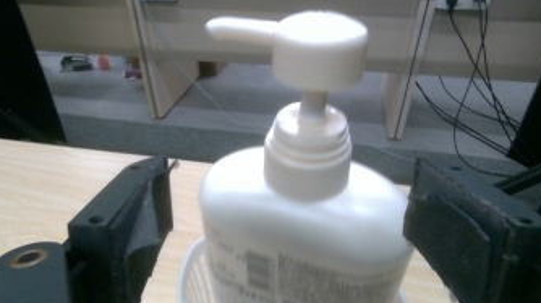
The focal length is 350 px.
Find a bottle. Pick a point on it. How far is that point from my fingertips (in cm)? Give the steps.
Where the fingertips would meet: pixel (285, 174), depth ~ 11.2 cm
Bottle: pixel (303, 211), depth ~ 14.0 cm
Forward = object depth - fingertip depth = 14.0 - 11.2 = 2.8 cm
Right of the fingertips ~ 1.0 cm
Down from the fingertips ~ 1.6 cm
Total distance = sqrt(forward**2 + right**2 + down**2) = sqrt(2.8**2 + 1.0**2 + 1.6**2) = 3.4 cm
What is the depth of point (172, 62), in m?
1.79
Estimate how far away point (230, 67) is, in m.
2.37
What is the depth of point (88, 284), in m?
0.07
